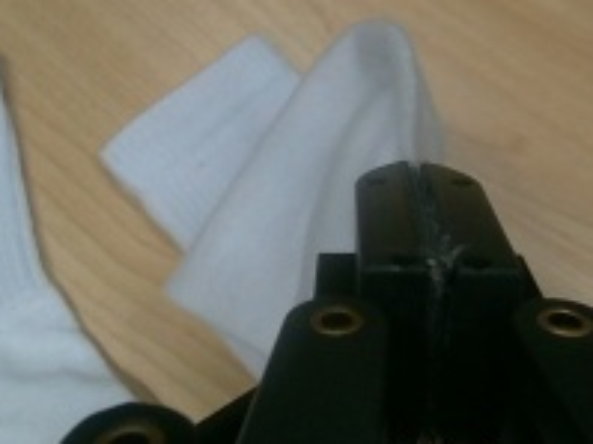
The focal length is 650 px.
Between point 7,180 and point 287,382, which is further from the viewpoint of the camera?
point 7,180

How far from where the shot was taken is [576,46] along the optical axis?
22.8cm

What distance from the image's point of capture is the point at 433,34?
0.23m

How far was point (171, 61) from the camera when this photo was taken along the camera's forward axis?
23.7 centimetres

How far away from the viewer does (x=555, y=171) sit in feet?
0.69

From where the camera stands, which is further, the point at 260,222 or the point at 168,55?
the point at 168,55

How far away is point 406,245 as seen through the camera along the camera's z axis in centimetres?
8.2

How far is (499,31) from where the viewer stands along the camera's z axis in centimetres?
23.2

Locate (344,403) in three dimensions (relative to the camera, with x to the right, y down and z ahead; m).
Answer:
(0.005, 0.017, 0.061)

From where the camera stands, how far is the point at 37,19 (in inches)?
9.76

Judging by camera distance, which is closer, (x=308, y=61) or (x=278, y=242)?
(x=278, y=242)

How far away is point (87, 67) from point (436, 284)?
19.6cm

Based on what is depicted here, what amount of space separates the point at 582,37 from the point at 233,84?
129mm

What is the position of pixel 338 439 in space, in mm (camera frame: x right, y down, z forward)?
(4, 19, 57)

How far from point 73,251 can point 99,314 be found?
2.3 cm

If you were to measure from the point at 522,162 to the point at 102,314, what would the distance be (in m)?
0.14

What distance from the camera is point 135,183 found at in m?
0.22

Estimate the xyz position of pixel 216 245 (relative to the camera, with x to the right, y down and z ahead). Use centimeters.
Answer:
(-2.3, 0.7, 19.4)

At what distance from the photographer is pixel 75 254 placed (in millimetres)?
213

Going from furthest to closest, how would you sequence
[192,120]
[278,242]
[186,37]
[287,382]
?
[186,37] → [192,120] → [278,242] → [287,382]

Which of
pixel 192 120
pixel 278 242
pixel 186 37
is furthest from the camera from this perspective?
pixel 186 37

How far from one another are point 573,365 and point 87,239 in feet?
0.58
